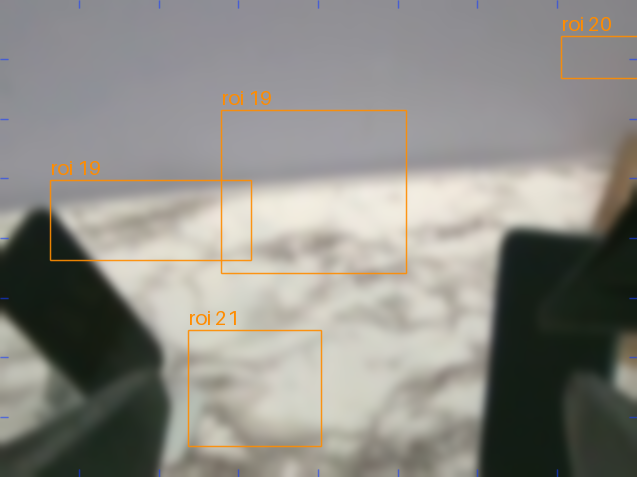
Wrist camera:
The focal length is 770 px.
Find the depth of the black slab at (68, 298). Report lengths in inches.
19 inches
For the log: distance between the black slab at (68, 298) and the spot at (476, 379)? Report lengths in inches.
12 inches
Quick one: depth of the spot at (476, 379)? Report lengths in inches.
24 inches
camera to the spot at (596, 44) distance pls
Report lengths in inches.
28 inches
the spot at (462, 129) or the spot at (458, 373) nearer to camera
the spot at (458, 373)
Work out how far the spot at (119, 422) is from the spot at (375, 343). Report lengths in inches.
20 inches
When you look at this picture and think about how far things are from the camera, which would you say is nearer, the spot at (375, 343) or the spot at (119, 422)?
the spot at (119, 422)
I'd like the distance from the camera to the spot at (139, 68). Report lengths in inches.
27 inches
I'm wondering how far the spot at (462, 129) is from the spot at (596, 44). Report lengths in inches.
6 inches
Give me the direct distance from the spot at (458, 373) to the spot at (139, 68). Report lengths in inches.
14 inches
